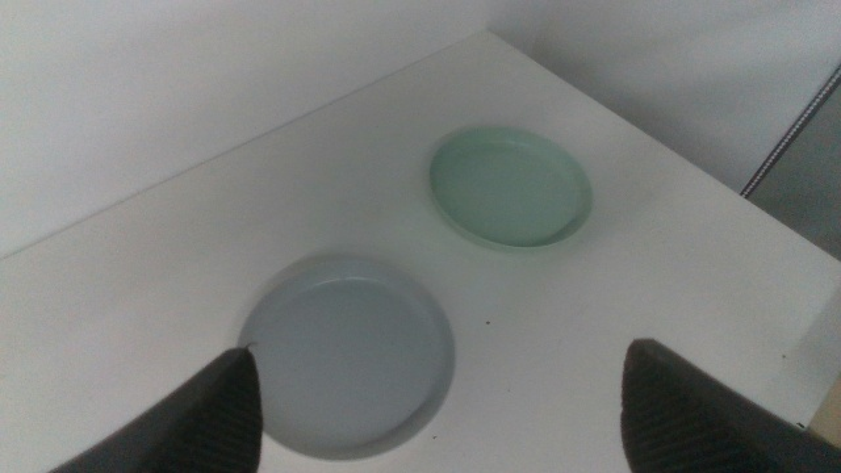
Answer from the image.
- How wide must the gripper open to fit around the green bowl located at column 510, row 184?
- 18.5 cm
- So how far away from us is the dark post in this picture?
- 77.6 cm
- Estimate, in the real 3D scene, the distance from the dark post located at column 795, row 125 to the grey bowl located at column 348, row 355.
- 65.2 cm
